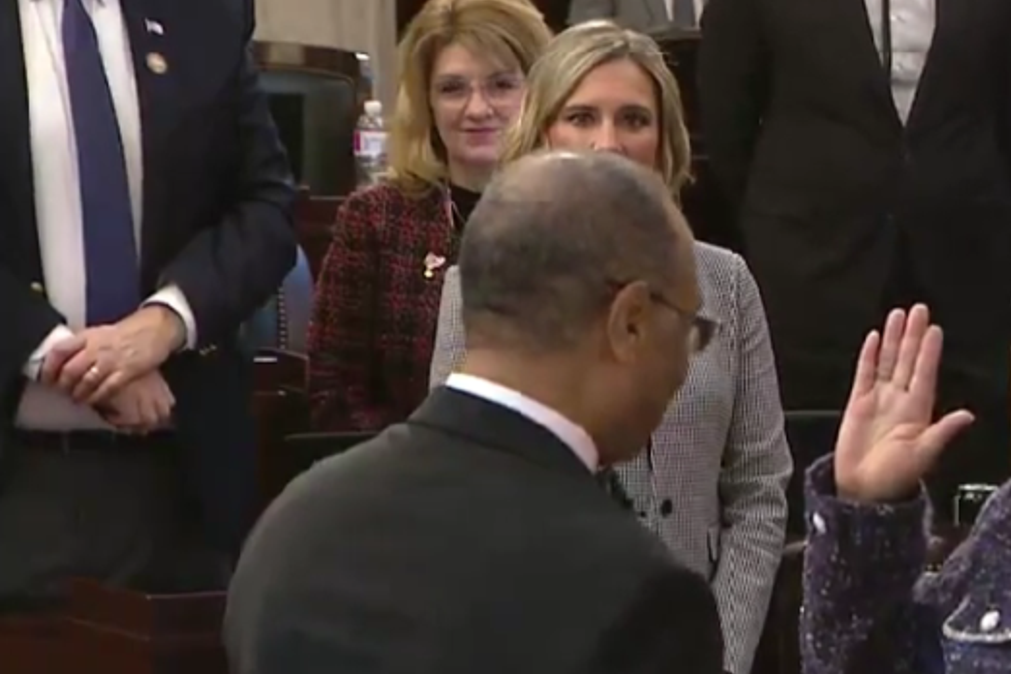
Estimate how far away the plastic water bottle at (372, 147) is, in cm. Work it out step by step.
Edge pixels: (372, 98), (365, 184)
Physical span ≈ 19.8 cm
Span in pixels = sqrt((372 - 365)^2 + (184 - 98)^2) = 86 px
Focal length ≈ 5920 px
Depth = focal length * physical span / span in pixels = 5920 * 19.8 / 86 = 1363.0 cm
